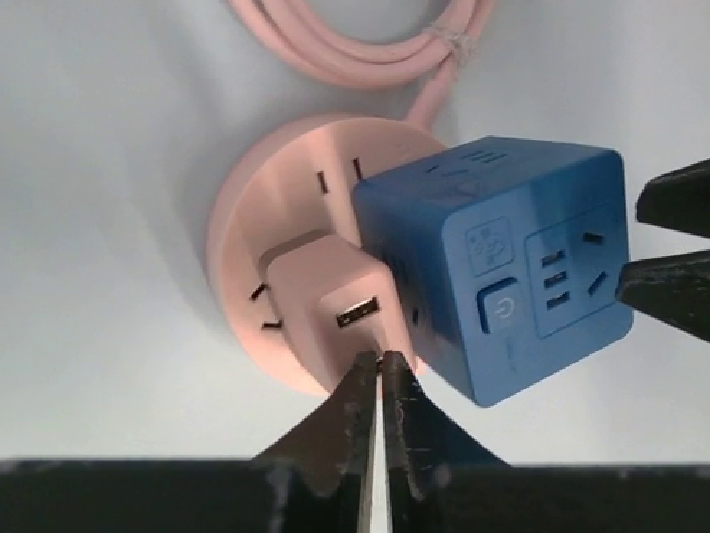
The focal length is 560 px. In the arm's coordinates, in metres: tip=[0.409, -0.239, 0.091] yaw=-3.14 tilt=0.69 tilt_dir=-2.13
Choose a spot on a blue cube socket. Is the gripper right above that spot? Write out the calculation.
Blue cube socket: pixel (499, 232)
Going straight down, the gripper lands at: (298, 289)
Error right in the picture: about 0.029 m
Error up in the picture: about 0.035 m
Picture right, in the arm's axes = (cos(yaw), sin(yaw)) = (cos(-3.14), sin(-3.14)) = (-1.000, -0.002)
Picture up, in the arm's axes = (-sin(yaw), cos(yaw)) = (0.002, -1.000)
Move = error right * picture right + error up * picture up = 0.029 * (-1.000, -0.002) + 0.035 * (0.002, -1.000) = (-0.029, -0.035) m
Goal = tip + move = (0.409, -0.239) + (-0.029, -0.035) = (0.380, -0.274) m
Distance to move = sqrt((-0.029)^2 + (-0.035)^2) = 0.045 m
Lined up (within 0.02 m)? 0.045 >= 0.02, so no
